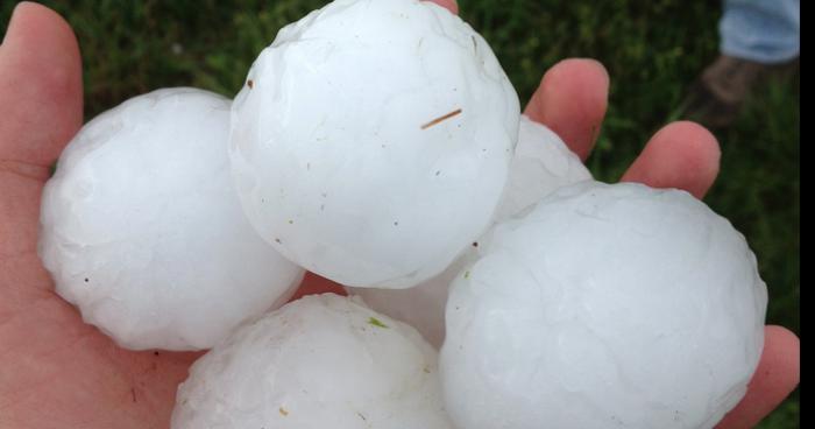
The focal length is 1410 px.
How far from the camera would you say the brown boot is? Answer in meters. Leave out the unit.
2.71
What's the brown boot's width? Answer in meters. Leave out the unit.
0.11
